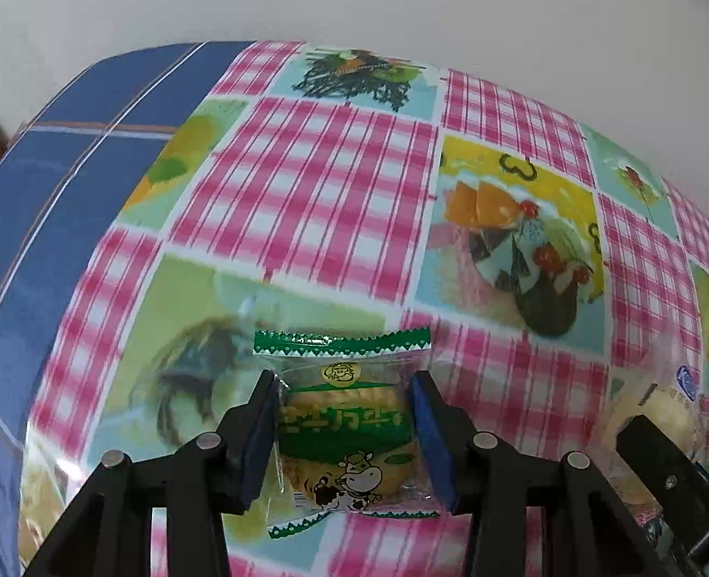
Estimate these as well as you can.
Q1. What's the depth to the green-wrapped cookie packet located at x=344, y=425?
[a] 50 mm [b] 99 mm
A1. b

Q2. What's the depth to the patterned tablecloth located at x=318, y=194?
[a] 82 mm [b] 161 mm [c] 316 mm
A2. b

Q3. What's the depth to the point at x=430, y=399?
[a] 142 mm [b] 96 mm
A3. b

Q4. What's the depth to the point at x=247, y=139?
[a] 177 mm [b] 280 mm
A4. a

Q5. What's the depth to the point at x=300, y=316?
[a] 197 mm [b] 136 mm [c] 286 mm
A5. b

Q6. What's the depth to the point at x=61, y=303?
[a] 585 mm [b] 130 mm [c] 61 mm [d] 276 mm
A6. b

